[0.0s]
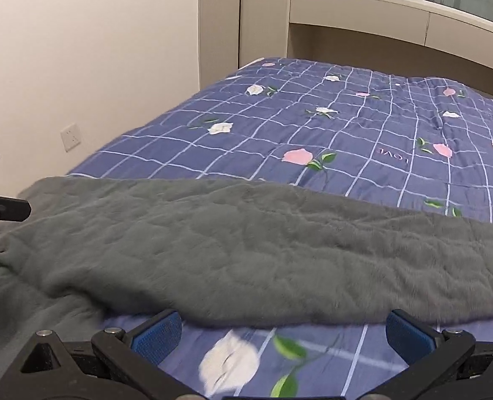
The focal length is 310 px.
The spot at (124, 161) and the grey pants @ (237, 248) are 28 cm apart.
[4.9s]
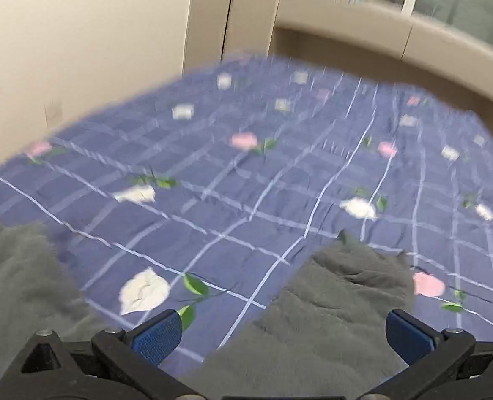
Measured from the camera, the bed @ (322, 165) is 48 cm away.
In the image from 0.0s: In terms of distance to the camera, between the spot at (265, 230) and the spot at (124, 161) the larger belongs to the spot at (124, 161).
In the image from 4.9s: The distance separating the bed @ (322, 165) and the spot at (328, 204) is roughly 11 cm.
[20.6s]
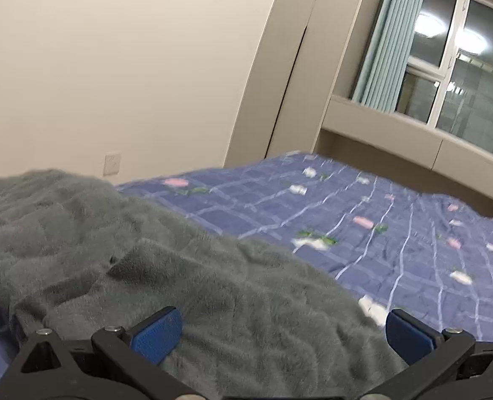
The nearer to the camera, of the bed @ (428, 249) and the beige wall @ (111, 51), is the bed.
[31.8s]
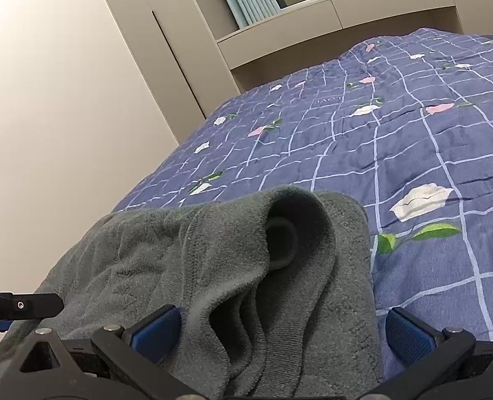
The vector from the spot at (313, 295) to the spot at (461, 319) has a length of 7 cm.
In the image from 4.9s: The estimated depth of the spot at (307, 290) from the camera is 26 cm.
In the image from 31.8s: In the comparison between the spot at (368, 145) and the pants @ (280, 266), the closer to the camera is the pants @ (280, 266).
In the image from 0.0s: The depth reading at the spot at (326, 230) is 28 cm.
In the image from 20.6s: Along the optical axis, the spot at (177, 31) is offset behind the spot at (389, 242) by 81 cm.
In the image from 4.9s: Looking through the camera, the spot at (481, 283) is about 29 cm away.
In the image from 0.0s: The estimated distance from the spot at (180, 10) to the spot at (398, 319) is 186 cm.
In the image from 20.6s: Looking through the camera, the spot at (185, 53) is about 145 cm away.
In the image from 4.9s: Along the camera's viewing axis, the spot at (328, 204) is 39 cm out.
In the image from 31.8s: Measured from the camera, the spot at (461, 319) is 11 cm away.
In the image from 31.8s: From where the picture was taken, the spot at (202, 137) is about 83 cm away.
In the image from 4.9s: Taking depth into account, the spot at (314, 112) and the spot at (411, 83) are 122 cm apart.
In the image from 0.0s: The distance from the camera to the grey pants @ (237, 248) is 26 cm.
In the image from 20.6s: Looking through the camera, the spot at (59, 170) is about 31 cm away.
